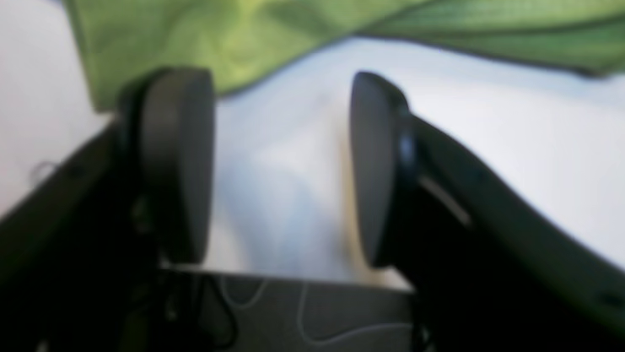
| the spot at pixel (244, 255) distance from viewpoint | 13 centimeters. |
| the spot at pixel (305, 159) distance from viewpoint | 13 centimeters. |
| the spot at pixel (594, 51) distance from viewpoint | 12 centimeters. |
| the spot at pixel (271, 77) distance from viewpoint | 13 centimeters. |
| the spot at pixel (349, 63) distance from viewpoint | 13 centimeters. |
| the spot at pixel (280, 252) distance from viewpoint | 13 centimeters. |
